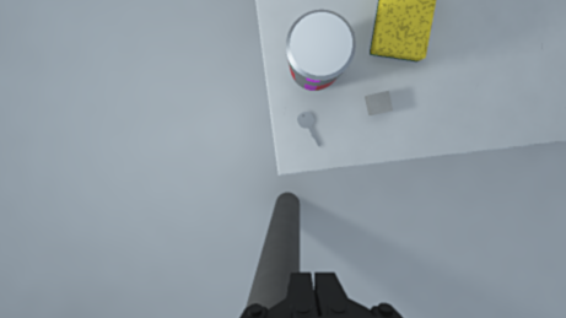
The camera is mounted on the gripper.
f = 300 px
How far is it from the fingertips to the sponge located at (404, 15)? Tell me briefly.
The gap is 348mm.

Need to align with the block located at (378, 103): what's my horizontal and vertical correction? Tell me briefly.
I'd say 106mm right and 90mm up.

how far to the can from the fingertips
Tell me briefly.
212mm, roughly.

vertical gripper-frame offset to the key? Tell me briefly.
63mm up.

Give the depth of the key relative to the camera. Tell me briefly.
Approximately 399mm.

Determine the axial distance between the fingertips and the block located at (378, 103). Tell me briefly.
About 260mm, forward only.

